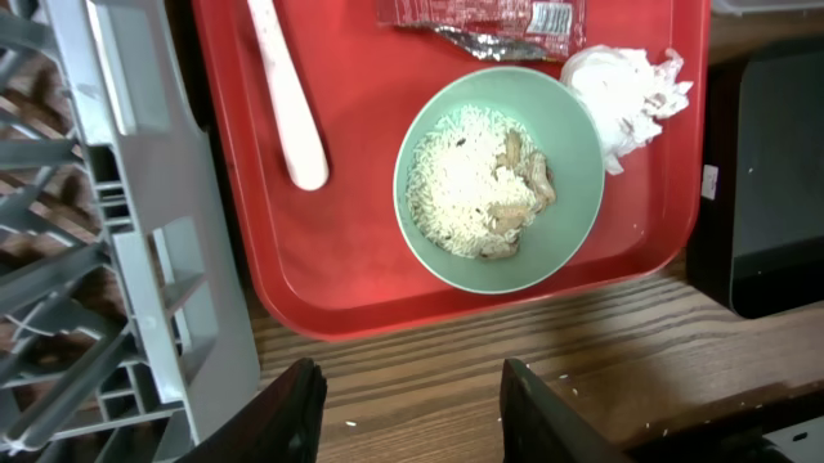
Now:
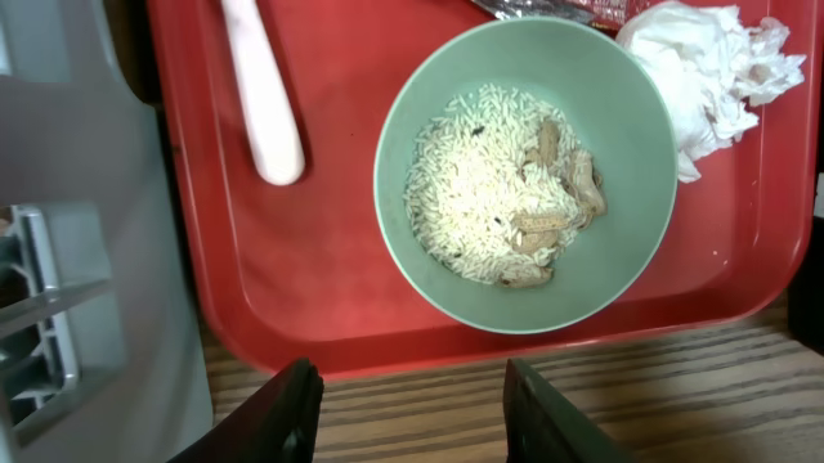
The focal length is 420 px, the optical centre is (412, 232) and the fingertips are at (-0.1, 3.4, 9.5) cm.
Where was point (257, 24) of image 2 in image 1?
[289, 63]
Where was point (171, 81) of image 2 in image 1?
[224, 113]
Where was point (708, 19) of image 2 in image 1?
[624, 62]
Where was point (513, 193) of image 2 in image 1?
[488, 189]
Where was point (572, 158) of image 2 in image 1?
[531, 160]
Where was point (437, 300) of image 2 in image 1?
[437, 271]
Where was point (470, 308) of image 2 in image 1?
[459, 276]
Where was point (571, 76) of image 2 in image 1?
[529, 101]
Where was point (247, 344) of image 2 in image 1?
[289, 315]
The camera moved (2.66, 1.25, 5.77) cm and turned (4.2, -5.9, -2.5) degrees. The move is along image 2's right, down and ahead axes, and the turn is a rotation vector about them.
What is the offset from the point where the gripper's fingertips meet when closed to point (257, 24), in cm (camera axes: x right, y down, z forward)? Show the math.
Same point in image 1: (289, 63)
Lens distortion: small
Corrected for the turn = (289, 63) rotated by (-4.2, 5.9, 2.5) degrees = (344, 97)
Disparity in x = 344 − 257 = 87 px
Pixels from centre = 344 − 412 = -68 px
Depth = (focal length × move right − pixels from centre × move ahead) / disparity = (420 × 2.66 − (-68) × 5.77) / 87 = (1117.2 − (-392.36)) / 87 = 1509.56 / 87 = 17.4 cm
Right of the camera = (x − centre x) × depth / focal length = (257 − 412) × 17.4 / 420 = -6.4 cm
Down from the camera = (y − centre y) × depth / focal length = (24 − 232) × 17.4 / 420 = -8.6 cm
Offset = (right, down, depth) − fingertips = (-6.4, -8.6, 17.4) − (-0.1, 3.4, 9.5) = (-6.3, -12.0, 7.9) cm
Between the fingers? no
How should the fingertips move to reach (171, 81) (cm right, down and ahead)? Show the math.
Same point in image 1: (224, 113)
Lens distortion: small
Corrected for the turn = (224, 113) rotated by (-4.2, 5.9, 2.5) degrees = (281, 143)
Disparity in x = 281 − 171 = 110 px
Pixels from centre = 281 − 412 = -131 px
Depth = (focal length × move right − pixels from centre × move ahead) / disparity = (420 × 2.66 − (-131) × 5.77) / 110 = (1117.2 − (-755.87)) / 110 = 1873.07 / 110 = 17.0 cm
Right of the camera ≈ -9.8 cm
Down from the camera ≈ -6.3 cm
Offset = (right, down, depth) − fingertips = (-9.8, -6.3, 17.0) − (-0.1, 3.4, 9.5) = (-9.7, -9.7, 7.5) cm
Between the fingers? no
